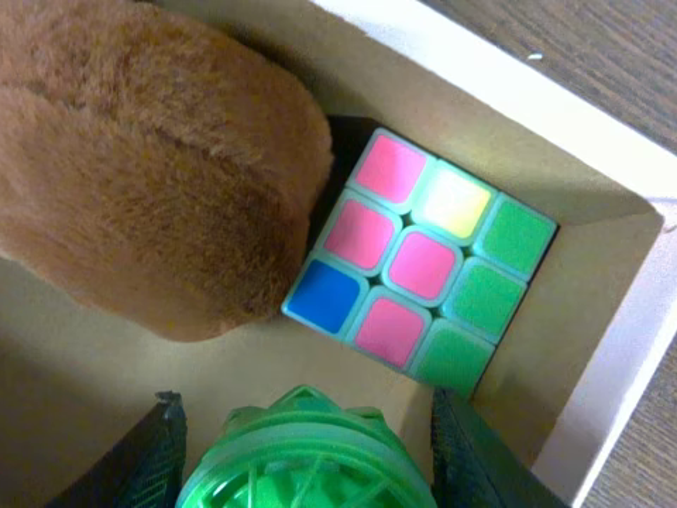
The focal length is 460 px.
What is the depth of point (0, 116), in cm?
7.9
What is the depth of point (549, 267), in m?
0.108
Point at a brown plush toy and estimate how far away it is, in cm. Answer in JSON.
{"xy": [116, 146], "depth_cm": 7.7}
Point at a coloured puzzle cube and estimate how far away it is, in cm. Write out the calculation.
Location: (423, 261)
Edges: (329, 218), (513, 314)
Apparent span = √((513 − 329)² + (314 − 218)²) = 208 px
True span ≈ 5.0 cm
Distance = focal length × true span ÷ apparent span = 460 × 5.0 ÷ 208 = 11.1 cm
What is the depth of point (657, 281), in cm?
7.5
